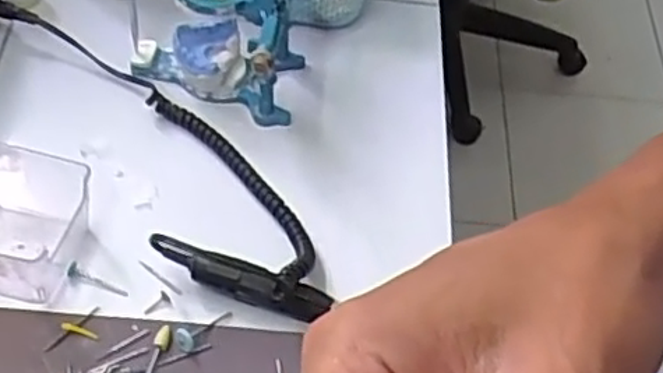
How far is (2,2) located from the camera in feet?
2.489

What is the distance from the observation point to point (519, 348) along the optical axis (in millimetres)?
178

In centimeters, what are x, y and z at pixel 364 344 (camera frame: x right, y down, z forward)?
(0.8, 3.5, 18.6)

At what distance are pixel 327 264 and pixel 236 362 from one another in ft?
0.394

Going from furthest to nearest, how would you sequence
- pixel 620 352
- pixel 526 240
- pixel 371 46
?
pixel 371 46 → pixel 526 240 → pixel 620 352

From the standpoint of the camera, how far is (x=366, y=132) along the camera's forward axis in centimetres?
74.4

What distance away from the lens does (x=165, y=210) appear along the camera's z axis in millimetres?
667

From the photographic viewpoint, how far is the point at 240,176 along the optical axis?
68.4cm

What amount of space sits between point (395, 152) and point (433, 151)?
0.032m

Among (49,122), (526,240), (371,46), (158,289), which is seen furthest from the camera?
(371,46)

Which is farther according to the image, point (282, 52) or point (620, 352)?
point (282, 52)

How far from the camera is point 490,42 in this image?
1928 mm

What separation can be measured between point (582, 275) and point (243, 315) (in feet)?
1.445

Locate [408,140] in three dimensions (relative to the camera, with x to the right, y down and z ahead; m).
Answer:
(0.066, -0.039, 0.736)

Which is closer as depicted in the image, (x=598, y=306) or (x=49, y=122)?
(x=598, y=306)

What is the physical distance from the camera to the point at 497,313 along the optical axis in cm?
18.6

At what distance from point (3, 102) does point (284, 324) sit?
12.97 inches

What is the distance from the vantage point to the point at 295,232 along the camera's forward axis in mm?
642

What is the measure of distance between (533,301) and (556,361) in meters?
0.017

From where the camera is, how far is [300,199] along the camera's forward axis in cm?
67.2

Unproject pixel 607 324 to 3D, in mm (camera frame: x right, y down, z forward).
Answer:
(59, 29, 178)

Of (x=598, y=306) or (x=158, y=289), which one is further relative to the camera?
(x=158, y=289)

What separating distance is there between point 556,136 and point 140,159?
1.461 m
